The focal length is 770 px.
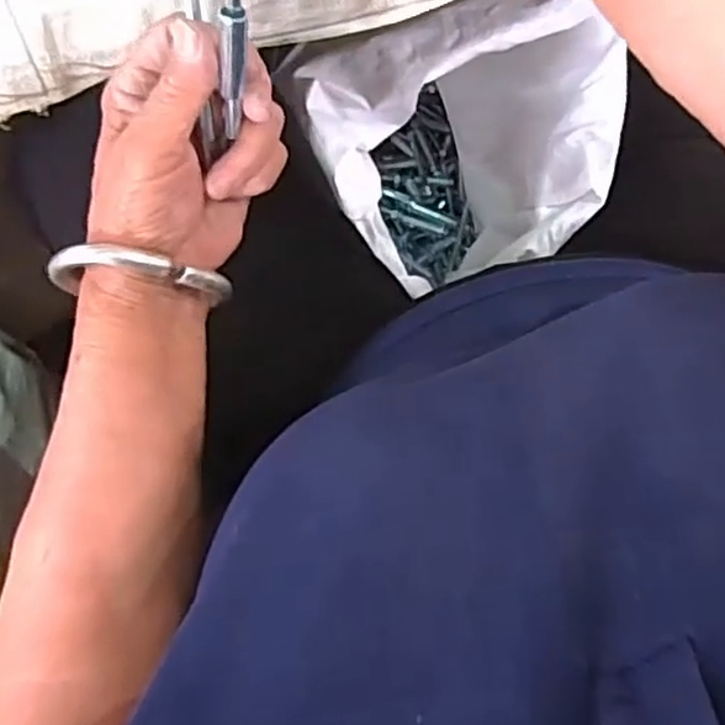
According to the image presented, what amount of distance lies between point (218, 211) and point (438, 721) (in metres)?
0.250

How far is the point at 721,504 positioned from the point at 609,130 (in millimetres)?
371

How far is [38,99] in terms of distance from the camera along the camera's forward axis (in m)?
0.383

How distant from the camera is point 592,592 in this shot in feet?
0.739

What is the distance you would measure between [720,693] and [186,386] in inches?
10.56

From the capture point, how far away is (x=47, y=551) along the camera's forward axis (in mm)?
353

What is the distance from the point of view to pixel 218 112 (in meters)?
0.361

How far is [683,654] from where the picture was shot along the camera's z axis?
0.203m

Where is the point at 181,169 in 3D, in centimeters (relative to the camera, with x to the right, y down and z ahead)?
(-7.8, -8.9, 34.5)

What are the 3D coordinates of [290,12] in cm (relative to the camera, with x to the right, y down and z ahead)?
(-3.6, -17.9, 37.5)

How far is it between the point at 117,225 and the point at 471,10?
11.48 inches

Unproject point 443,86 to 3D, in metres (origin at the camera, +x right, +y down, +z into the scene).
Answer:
(0.070, -0.237, 0.622)

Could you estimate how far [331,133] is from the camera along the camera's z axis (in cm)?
50.7

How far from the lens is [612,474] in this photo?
0.251 metres

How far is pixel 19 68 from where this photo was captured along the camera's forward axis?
0.369 meters

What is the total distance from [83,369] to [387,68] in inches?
10.91

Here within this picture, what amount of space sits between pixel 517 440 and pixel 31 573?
0.691 ft

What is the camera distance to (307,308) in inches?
17.50
